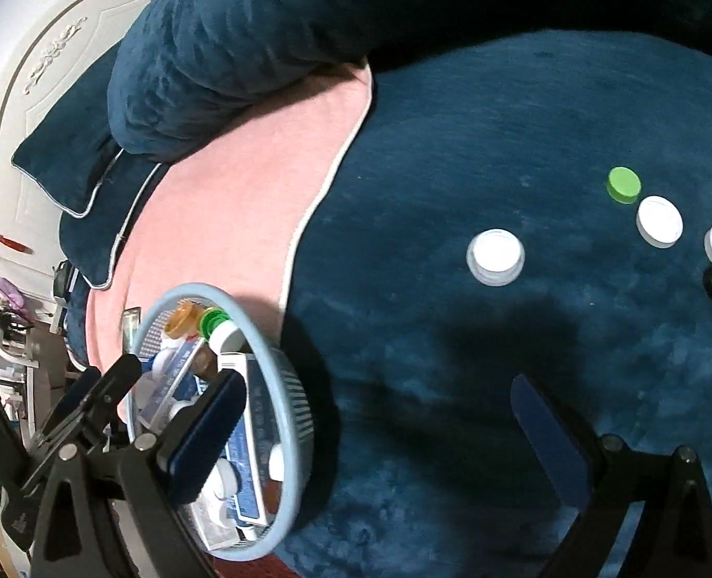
| depth of the blanket at (x=233, y=176) | 419 mm |
| est. distance the basket at (x=296, y=409) to the blanket at (x=233, y=176) | 353 mm |
| the green cap at (x=624, y=184) to the lone white cap at (x=496, y=257) dist | 129 mm |
| pixel (x=384, y=272) z distance from camera | 259 mm |
| farther from camera (pixel (x=564, y=482) vs the basket at (x=296, y=409)) | the basket at (x=296, y=409) |
| the lone white cap at (x=496, y=257) depth (from camera) | 198 mm |
